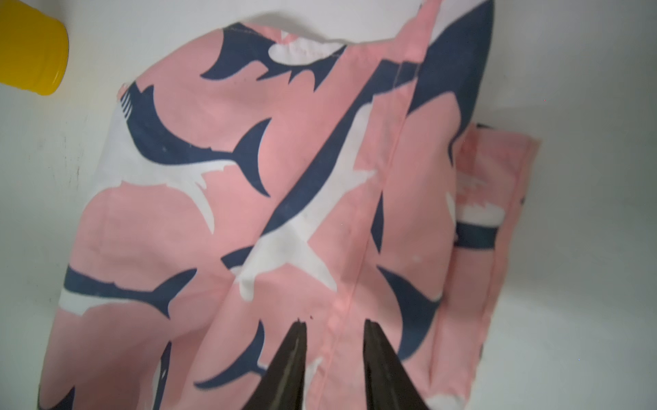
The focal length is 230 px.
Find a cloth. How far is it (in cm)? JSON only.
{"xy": [304, 188], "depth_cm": 13.7}
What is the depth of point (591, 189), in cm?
10.5
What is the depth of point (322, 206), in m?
0.133
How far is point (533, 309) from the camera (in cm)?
11.2
